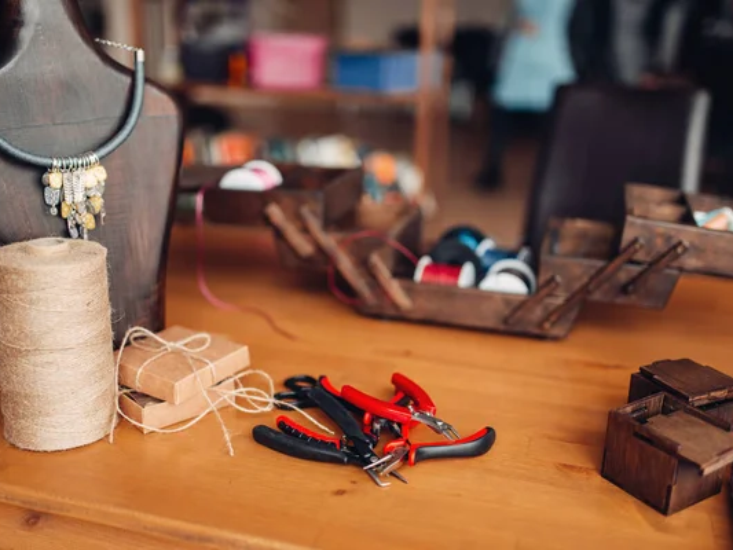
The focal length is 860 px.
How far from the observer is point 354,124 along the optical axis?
8234 mm

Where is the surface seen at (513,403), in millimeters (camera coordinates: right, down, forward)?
(175, 153, 1030)

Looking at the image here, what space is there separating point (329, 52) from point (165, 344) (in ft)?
10.2

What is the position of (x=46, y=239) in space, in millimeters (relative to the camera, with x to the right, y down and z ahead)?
(-338, -37, 900)

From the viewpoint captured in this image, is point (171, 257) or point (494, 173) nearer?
point (171, 257)

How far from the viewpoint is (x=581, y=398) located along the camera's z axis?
1053 millimetres

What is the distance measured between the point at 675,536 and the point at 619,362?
0.41 m

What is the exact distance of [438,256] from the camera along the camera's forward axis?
135cm

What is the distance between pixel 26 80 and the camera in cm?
98

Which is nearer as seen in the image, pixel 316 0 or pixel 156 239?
pixel 156 239

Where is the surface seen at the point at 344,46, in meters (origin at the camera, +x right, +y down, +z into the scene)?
(-0.11, -1.12, 4.19)

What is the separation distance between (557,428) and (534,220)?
98 cm

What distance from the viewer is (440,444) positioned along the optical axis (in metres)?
0.89

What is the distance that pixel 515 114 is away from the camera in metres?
7.28

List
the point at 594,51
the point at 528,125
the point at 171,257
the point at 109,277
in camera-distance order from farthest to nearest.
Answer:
the point at 528,125, the point at 594,51, the point at 171,257, the point at 109,277

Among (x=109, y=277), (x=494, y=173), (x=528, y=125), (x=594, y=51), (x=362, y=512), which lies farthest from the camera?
(x=528, y=125)

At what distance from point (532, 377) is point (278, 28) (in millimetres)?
7430

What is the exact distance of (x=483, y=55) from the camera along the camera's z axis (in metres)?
7.07

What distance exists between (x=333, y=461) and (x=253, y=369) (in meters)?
0.27

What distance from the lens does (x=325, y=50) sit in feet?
12.8

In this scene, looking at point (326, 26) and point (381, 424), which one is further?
point (326, 26)

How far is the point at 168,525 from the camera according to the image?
2.57 ft

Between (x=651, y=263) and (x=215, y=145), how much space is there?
3043 mm
